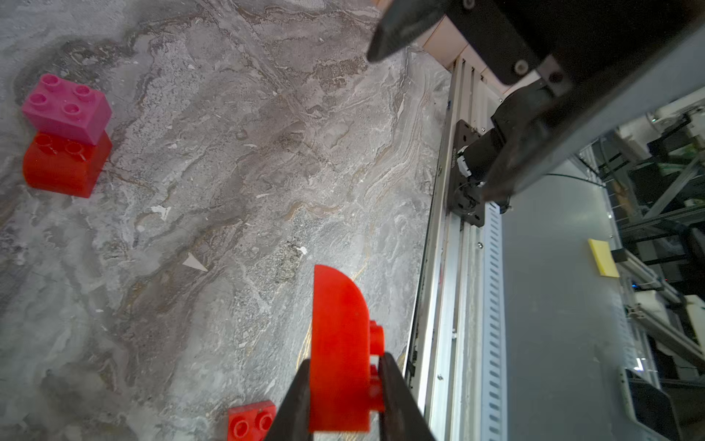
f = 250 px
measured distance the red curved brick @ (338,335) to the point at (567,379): 443mm
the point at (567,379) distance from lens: 349mm
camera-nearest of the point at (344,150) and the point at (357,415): the point at (357,415)
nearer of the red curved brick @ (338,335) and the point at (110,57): the red curved brick @ (338,335)
